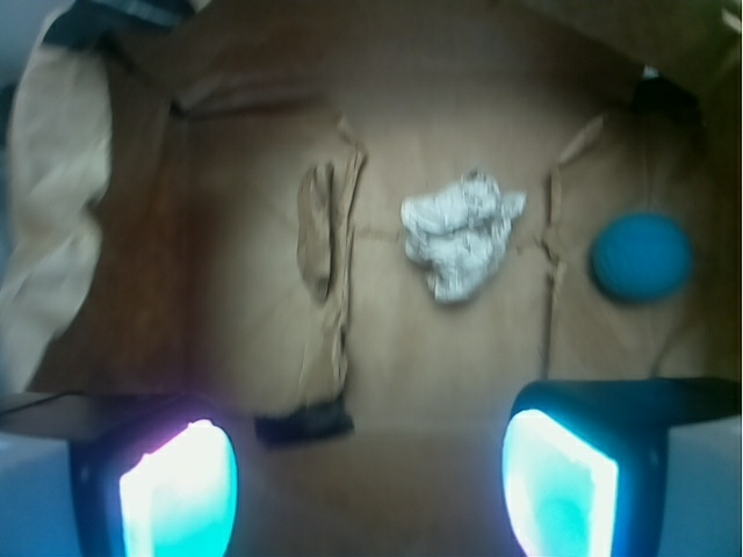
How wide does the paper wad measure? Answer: 5.3 centimetres
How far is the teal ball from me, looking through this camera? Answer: 15.5 centimetres
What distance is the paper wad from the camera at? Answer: 15.3 centimetres
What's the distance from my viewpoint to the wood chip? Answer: 17.3 centimetres
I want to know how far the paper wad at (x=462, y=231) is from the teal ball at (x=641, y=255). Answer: 7.9 centimetres
